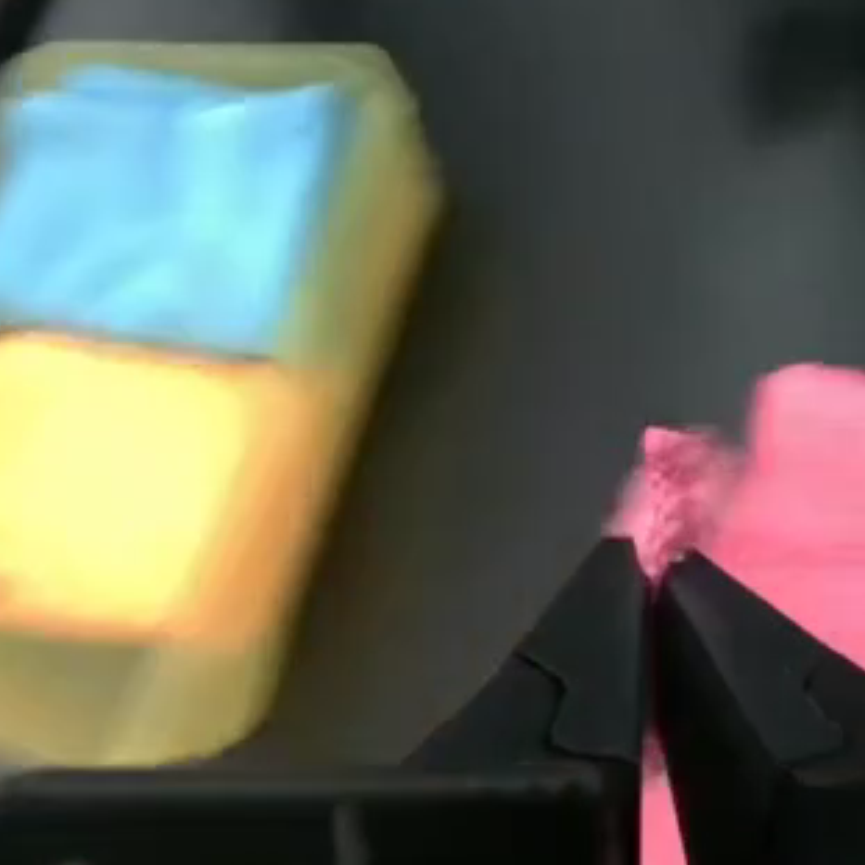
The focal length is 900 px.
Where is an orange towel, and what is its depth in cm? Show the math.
Location: (120, 438)
Opposite edges: (84, 636), (123, 350)
Size in the image = sqrt((123 - 84)**2 + (636 - 350)**2) = 289 px
Real size ~ 10.5 cm
Distance from the camera = focal length * real size / size in the image = 900 * 10.5 / 289 = 32.7 cm
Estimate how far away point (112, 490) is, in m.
0.317
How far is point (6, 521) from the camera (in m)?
0.329
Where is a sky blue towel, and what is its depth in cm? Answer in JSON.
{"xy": [146, 240], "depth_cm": 33.6}
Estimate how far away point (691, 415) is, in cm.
30.2
